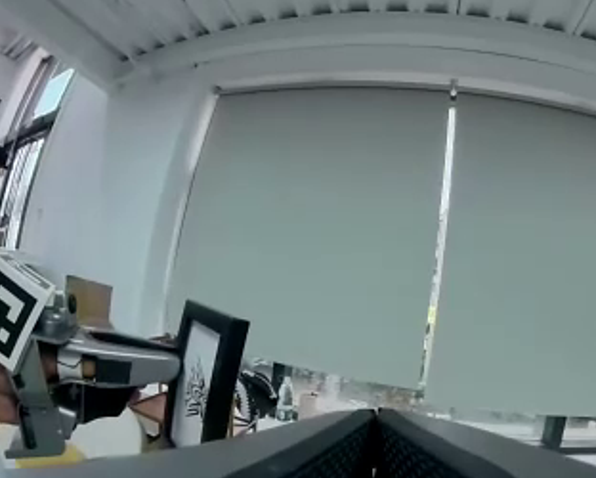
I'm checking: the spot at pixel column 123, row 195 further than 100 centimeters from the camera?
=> yep
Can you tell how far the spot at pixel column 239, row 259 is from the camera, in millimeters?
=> about 1897 millimeters
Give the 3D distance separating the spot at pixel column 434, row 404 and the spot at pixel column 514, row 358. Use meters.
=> about 0.508 meters
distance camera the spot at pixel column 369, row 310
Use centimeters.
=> about 150.7 centimeters
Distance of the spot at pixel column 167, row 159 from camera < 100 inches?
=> yep
